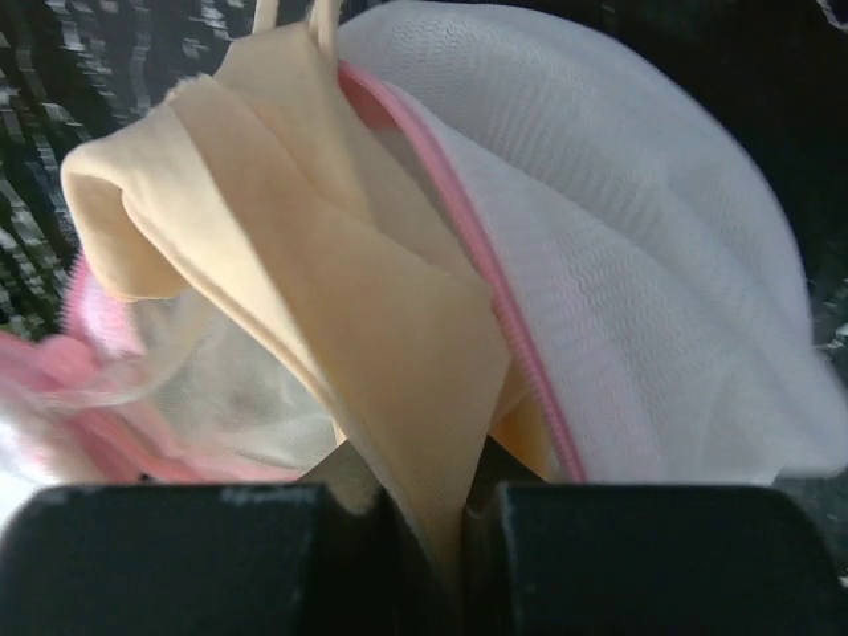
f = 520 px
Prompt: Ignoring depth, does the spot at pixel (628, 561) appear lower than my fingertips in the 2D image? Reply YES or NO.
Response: YES

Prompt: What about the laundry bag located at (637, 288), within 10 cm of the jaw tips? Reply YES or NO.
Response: YES

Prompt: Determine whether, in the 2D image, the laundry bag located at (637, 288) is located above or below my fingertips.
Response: above

